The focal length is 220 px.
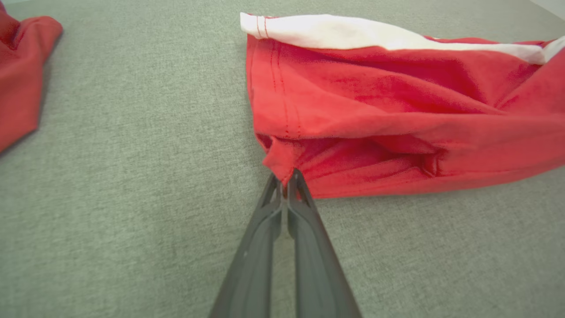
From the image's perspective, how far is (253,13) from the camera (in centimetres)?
19.8

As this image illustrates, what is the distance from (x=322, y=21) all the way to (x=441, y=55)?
0.265 ft

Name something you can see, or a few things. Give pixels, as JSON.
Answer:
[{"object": "red cloth", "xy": [352, 110]}]

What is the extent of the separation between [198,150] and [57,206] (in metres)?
0.07

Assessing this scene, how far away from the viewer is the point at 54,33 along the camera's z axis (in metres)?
0.16

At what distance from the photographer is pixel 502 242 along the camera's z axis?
0.12 meters

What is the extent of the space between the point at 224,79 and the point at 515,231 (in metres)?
0.20

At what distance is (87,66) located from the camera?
0.15 metres

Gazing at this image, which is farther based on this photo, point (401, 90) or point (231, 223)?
point (401, 90)

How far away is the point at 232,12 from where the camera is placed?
7.81 inches

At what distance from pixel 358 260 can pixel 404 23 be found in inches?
9.20

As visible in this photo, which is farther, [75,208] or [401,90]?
[401,90]

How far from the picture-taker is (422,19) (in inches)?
8.92

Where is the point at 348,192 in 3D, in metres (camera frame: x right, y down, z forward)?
(0.034, 0.020, 0.110)

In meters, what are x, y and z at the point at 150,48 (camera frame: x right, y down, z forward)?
(-0.099, -0.079, 0.160)

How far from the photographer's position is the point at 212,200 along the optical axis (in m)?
0.11

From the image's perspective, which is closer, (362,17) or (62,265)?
(62,265)

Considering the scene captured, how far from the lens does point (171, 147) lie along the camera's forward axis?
4.60 inches
